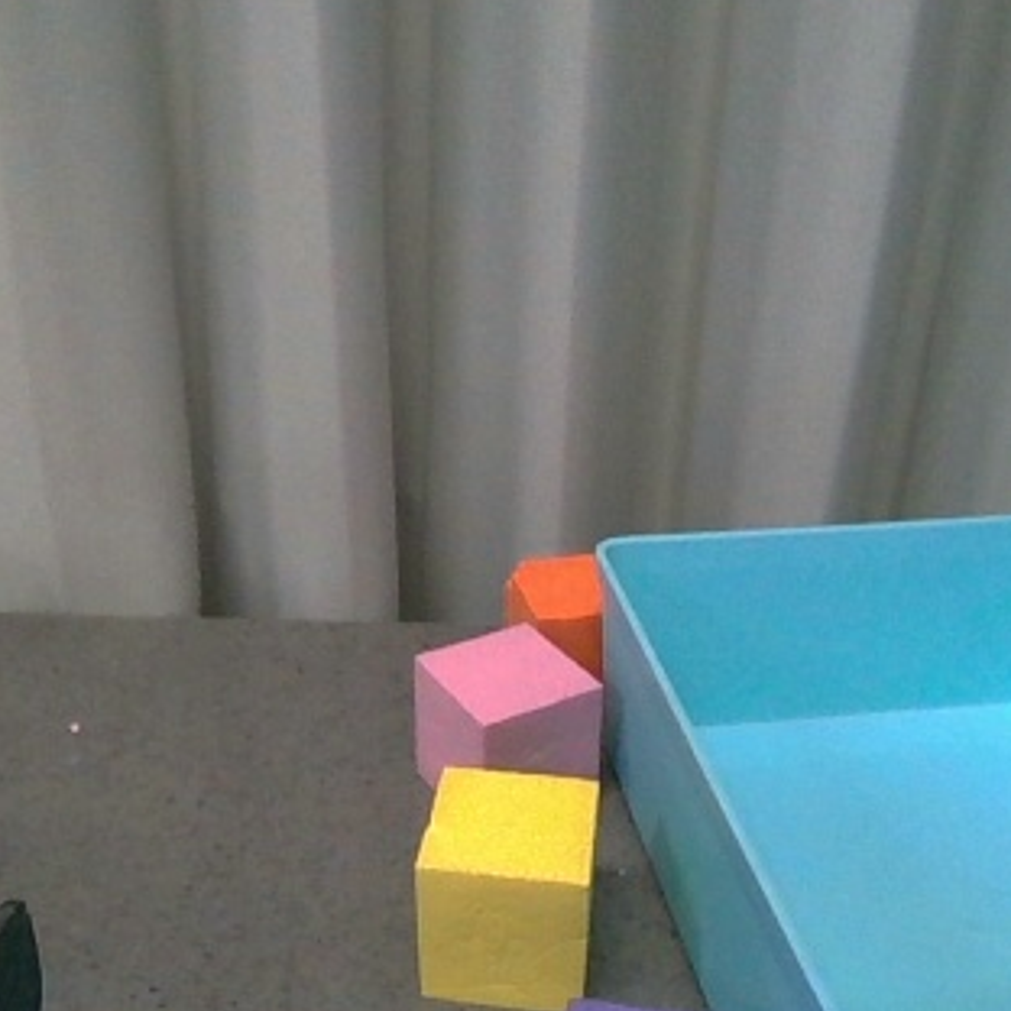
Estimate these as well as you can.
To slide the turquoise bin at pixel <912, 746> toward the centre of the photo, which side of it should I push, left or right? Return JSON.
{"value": "right"}
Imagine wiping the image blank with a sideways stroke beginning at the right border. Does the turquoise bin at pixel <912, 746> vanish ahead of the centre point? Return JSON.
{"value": "yes"}
